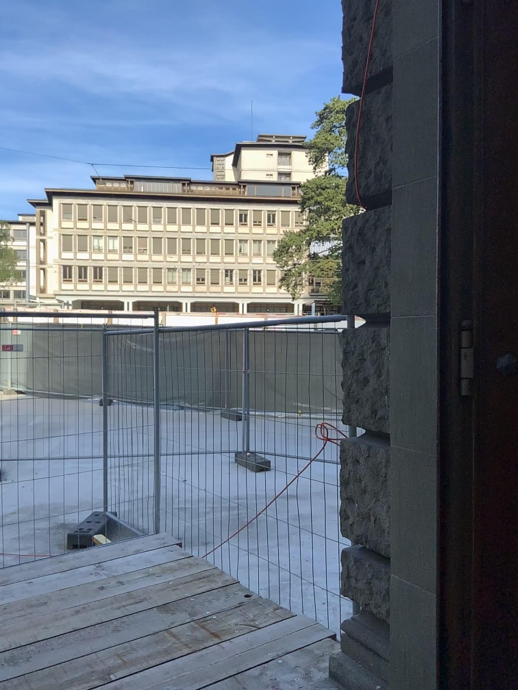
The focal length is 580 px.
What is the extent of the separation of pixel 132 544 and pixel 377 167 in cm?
343

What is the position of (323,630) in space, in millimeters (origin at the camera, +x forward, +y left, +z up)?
(3156, -361, -1608)

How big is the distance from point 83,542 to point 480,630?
12.5ft

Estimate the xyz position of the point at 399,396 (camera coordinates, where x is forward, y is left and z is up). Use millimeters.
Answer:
(2297, -564, -234)

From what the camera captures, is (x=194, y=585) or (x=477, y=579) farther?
(x=194, y=585)

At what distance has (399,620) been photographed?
222 centimetres

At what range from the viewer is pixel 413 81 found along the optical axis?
212 centimetres

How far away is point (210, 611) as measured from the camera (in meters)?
3.30

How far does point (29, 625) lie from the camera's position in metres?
3.14

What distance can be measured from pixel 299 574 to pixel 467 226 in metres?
3.43

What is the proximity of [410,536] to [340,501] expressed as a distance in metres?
0.49

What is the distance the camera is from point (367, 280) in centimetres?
245

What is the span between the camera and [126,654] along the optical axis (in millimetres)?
2852

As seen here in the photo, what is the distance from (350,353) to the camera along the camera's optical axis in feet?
8.50

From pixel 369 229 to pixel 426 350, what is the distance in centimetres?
59

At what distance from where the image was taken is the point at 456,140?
1792mm

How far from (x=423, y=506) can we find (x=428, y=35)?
5.41ft

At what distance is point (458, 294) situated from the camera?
1822 mm

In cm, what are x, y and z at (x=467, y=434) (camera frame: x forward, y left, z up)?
(181, -66, -30)
